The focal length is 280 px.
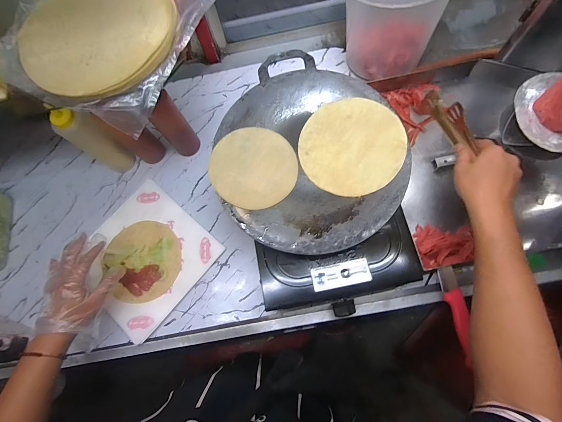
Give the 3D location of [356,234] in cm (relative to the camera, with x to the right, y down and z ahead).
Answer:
(12.1, 3.8, 44.8)

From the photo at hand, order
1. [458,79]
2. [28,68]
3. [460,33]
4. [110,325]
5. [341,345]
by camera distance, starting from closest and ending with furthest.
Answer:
[28,68]
[110,325]
[458,79]
[460,33]
[341,345]

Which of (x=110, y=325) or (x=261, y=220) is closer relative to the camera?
(x=261, y=220)

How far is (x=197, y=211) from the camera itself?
2.058ft

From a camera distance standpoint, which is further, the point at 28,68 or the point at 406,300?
the point at 406,300

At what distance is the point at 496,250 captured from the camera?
366 millimetres

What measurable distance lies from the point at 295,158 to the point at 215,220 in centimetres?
23.4

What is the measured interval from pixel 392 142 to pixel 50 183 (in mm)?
772

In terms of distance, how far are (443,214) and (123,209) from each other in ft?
2.23

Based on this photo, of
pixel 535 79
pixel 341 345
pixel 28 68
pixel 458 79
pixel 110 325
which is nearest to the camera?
pixel 28 68

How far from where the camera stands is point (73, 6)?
40.5 cm

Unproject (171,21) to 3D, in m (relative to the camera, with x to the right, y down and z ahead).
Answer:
(-0.158, -0.273, 0.405)

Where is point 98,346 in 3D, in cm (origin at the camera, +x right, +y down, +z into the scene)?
(-35.8, 26.5, 54.9)

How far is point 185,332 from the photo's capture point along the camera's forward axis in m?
0.54

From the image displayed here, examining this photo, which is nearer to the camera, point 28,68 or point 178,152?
point 28,68

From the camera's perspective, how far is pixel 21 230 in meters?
0.63

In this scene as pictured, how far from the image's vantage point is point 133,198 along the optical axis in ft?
2.12

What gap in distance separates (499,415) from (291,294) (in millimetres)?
286

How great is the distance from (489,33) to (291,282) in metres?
0.78

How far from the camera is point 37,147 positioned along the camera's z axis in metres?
0.70

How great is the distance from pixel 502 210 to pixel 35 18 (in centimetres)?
72.4

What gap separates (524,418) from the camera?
291mm

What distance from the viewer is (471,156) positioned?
0.45 metres
